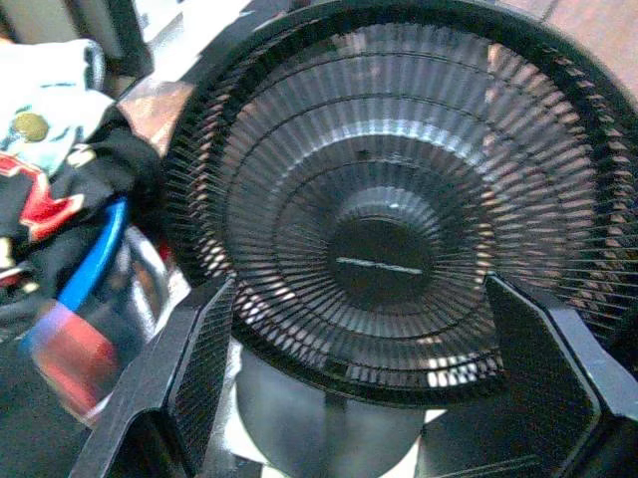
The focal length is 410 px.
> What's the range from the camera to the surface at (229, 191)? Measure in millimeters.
298 mm
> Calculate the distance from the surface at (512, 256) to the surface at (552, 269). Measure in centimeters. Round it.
3 cm
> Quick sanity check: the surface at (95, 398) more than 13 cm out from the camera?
Yes
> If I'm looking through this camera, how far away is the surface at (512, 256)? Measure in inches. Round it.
11 in
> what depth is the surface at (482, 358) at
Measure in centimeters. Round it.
33 cm
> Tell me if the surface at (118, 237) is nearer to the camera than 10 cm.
No
